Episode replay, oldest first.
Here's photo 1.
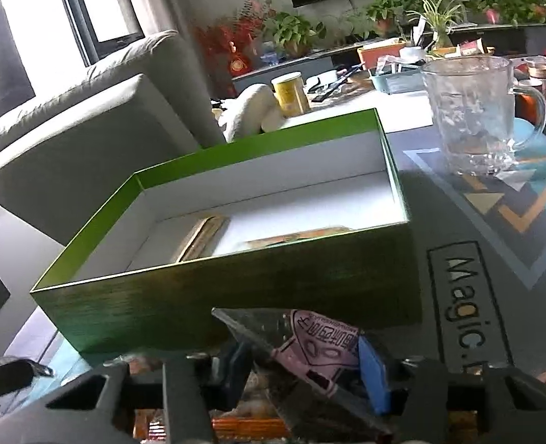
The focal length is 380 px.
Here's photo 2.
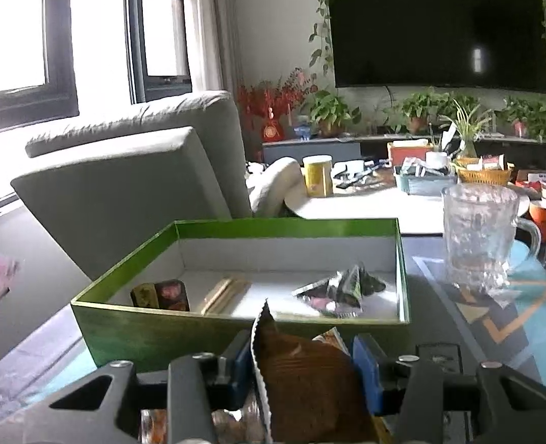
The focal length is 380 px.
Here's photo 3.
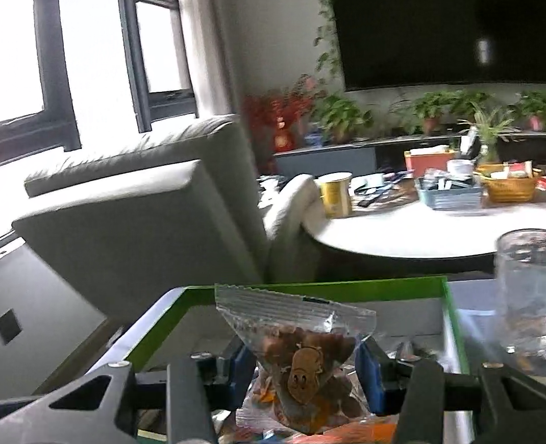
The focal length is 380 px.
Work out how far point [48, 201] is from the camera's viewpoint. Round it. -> Around 74 centimetres
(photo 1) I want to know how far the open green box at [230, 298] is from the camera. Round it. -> Around 21 centimetres
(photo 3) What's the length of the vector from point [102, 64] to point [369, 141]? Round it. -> Around 177 centimetres
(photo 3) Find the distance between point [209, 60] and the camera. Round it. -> Around 235 centimetres
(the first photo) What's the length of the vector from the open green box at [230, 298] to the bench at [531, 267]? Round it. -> Around 19 centimetres
